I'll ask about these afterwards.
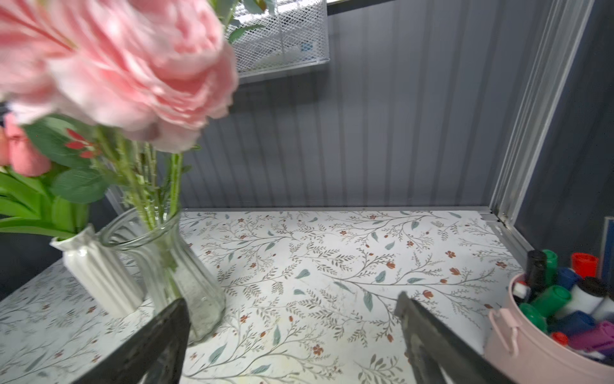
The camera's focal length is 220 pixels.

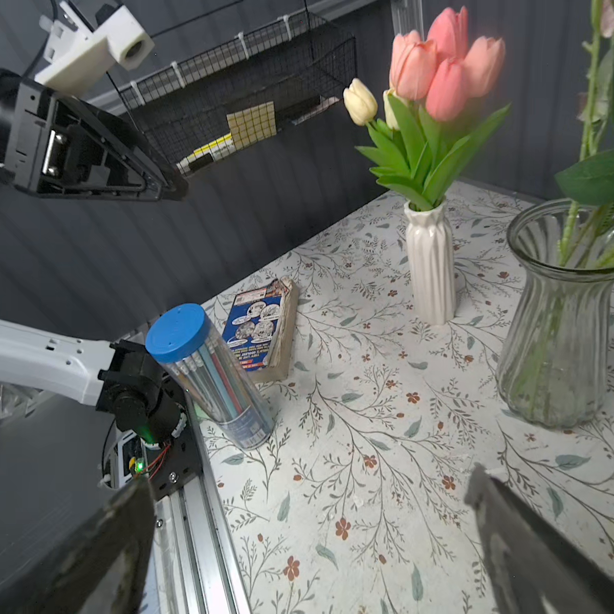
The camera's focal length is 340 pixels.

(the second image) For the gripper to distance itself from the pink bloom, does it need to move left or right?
left
